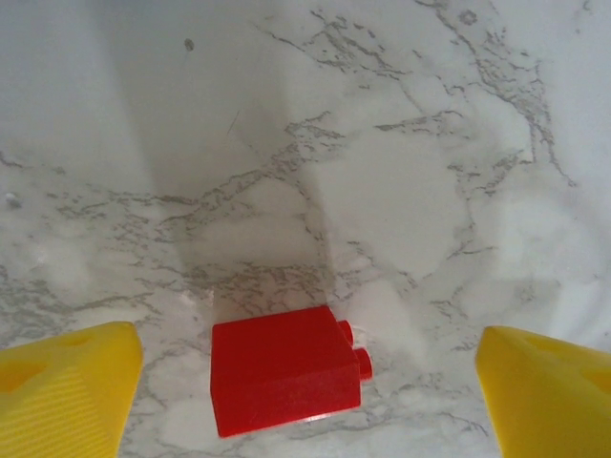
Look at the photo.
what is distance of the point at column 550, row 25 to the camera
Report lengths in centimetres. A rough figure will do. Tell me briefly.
The distance between the lens and the point at column 550, row 25 is 11 cm.
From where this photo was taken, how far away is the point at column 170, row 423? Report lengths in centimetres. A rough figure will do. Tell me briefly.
Looking through the camera, the point at column 170, row 423 is about 13 cm away.
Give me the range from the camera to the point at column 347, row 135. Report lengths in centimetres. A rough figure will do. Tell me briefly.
The z-distance from the camera to the point at column 347, row 135 is 11 cm.
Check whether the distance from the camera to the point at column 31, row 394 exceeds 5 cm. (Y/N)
Y
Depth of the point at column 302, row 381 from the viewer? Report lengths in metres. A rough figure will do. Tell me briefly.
The z-distance from the camera to the point at column 302, row 381 is 0.10 m.
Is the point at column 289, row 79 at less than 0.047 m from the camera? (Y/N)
N
